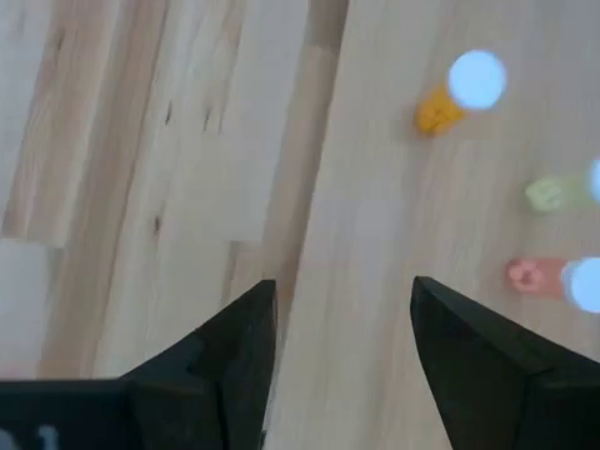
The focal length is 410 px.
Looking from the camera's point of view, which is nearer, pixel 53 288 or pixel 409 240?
pixel 409 240

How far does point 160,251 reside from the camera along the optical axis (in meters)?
0.28

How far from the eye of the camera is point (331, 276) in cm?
23.9

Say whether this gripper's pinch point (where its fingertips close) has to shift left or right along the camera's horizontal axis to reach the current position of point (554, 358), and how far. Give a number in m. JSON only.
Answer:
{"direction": "right", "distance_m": 0.027}

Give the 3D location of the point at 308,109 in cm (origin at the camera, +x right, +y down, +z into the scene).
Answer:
(0.6, -8.3, 28.8)

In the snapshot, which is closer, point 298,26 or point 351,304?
point 351,304

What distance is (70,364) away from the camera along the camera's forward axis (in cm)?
27.2

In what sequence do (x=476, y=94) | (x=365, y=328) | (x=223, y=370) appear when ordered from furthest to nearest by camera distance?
(x=365, y=328)
(x=476, y=94)
(x=223, y=370)

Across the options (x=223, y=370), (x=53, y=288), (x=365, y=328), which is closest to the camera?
(x=223, y=370)

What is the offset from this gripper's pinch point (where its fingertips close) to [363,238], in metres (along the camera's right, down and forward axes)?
(0.025, -0.011, 0.132)

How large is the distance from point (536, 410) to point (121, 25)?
1.058 ft

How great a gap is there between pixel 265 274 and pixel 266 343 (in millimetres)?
195

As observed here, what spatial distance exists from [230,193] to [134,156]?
0.07 m

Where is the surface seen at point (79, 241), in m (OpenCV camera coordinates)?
(-0.151, 0.012, 0.275)

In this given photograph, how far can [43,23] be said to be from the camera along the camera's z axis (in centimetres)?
27.9

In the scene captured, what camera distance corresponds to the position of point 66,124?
278 mm

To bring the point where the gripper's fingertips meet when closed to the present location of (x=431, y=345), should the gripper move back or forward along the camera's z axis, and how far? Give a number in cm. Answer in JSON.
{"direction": "back", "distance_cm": 2.0}

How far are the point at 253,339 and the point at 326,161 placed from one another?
6.97 inches

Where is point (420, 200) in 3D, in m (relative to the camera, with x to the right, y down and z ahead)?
(0.074, -0.015, 0.244)

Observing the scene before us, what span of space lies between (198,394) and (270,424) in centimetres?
20.6

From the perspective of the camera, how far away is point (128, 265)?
277 mm

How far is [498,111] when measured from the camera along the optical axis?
24.9cm

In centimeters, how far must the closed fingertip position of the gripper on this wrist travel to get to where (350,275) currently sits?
13.2

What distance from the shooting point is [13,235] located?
0.895 ft

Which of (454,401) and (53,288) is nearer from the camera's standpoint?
(454,401)

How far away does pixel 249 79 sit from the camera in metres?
0.29

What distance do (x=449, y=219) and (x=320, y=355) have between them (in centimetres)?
11.3
